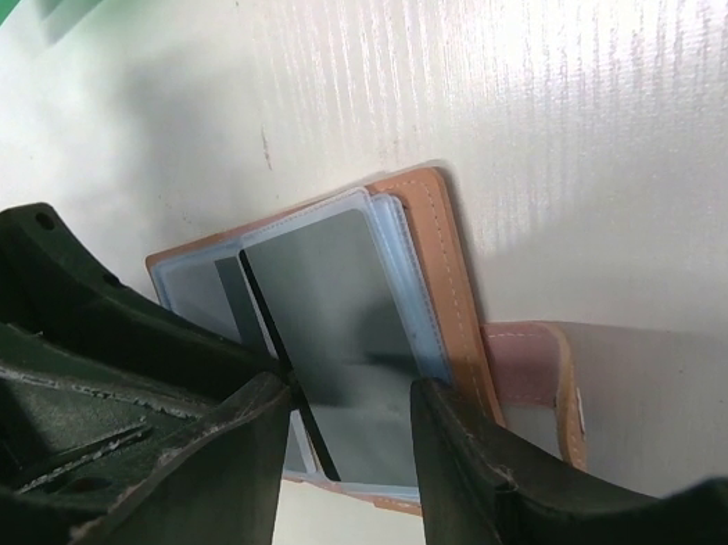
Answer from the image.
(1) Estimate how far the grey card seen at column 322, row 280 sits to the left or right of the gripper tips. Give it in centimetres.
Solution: Left by 0.9 cm.
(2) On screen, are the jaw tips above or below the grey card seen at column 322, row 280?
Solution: Below.
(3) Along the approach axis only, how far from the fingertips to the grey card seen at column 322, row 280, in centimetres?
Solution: 3.1 cm.
